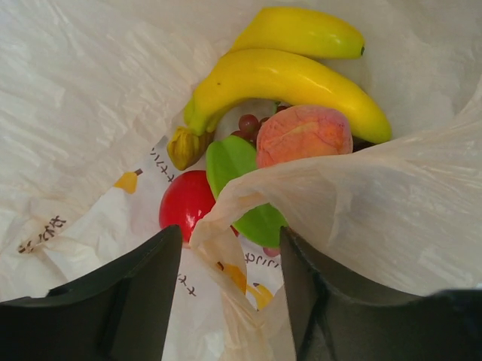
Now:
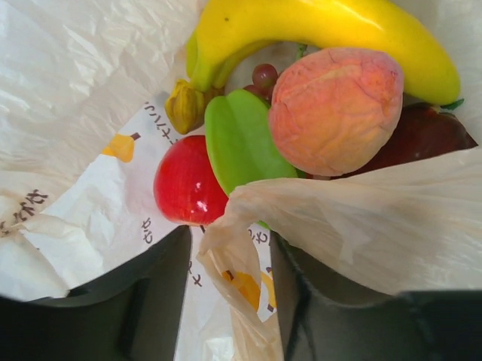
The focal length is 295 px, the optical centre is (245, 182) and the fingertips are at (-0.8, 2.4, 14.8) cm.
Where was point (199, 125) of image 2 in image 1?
[194, 162]
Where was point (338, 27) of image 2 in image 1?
[301, 90]
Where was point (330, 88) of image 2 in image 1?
[298, 140]
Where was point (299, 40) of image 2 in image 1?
[274, 98]
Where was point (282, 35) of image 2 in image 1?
[261, 95]
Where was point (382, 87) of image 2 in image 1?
[334, 136]
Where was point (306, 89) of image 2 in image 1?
[282, 140]
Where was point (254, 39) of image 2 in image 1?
[239, 97]
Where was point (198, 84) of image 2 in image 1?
[194, 130]
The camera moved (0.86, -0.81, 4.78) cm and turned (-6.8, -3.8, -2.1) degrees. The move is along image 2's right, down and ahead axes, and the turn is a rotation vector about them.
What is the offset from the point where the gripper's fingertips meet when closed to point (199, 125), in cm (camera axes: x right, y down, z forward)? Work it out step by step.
Match in image 1: (194, 162)
Lens distortion: small
With the camera's turn undone = (194, 162) rotated by (6.8, 3.8, 2.1) degrees = (215, 125)
Disparity in x = 215 - 199 = 16 px
Pixels from centre = 215 - 245 = -30 px
Depth = (focal length × move right - pixels from centre × move ahead) / disparity = (295 × 0.86 - (-30) × 4.78) / 16 = (253.7 - (-143.4)) / 16 = 397.1 / 16 = 24.8 cm
Right of the camera = (x - centre x) × depth / focal length = (199 - 245) × 24.8 / 295 = -3.9 cm
Down from the camera = (y - centre y) × depth / focal length = (125 - 182) × 24.8 / 295 = -4.8 cm
From the fingertips = (right, down, depth) - fingertips = (-3.9, -4.8, 24.8) - (-0.8, 2.4, 14.8) = (-3.1, -7.2, 10.0) cm
Would the fingertips close on that exact spot? no
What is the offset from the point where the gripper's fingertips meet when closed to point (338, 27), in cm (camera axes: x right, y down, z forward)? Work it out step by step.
Match in image 1: (301, 90)
Lens distortion: small
With the camera's turn undone = (301, 90) rotated by (6.8, 3.8, 2.1) degrees = (329, 51)
Disparity in y = 51 - 27 = 24 px
Pixels from centre = 51 - 182 = -131 px
Depth = (focal length × move down - pixels from centre × move ahead) / disparity = (295 × (-0.81) - (-131) × 4.78) / 24 = (-238.95 - (-626.18)) / 24 = 387.23 / 24 = 16.1 cm
Right of the camera = (x - centre x) × depth / focal length = (338 - 245) × 16.1 / 295 = 5.1 cm
Down from the camera = (y - centre y) × depth / focal length = (27 - 182) × 16.1 / 295 = -8.5 cm
From the fingertips = (right, down, depth) - fingertips = (5.1, -8.5, 16.1) - (-0.8, 2.4, 14.8) = (5.9, -10.9, 1.3) cm
Would the fingertips close on that exact spot? no
